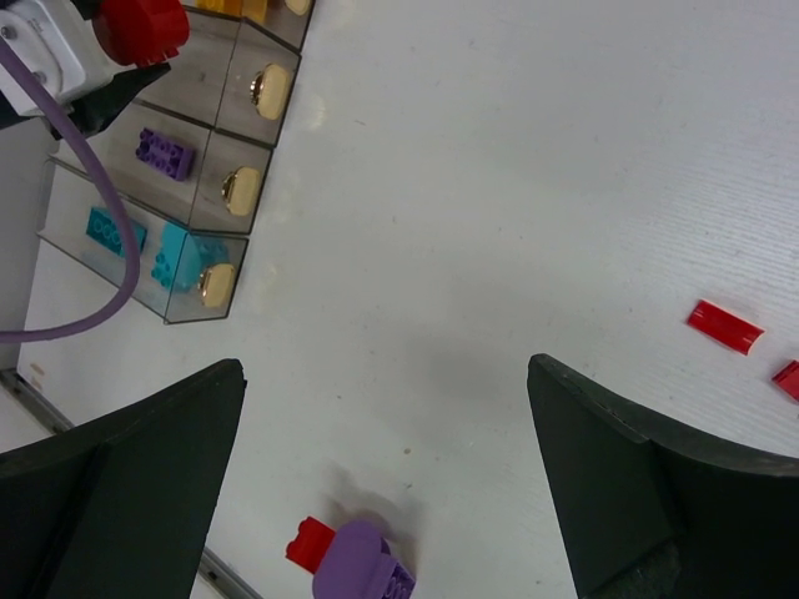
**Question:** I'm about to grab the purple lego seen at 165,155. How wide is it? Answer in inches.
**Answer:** Somewhere near 1.2 inches.

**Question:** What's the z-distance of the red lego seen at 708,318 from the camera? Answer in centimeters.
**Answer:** About 27.7 centimeters.

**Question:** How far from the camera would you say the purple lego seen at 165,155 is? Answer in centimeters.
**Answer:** Approximately 45.3 centimeters.

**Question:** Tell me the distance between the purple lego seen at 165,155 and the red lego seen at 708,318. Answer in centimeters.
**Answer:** It comes to 45.4 centimeters.

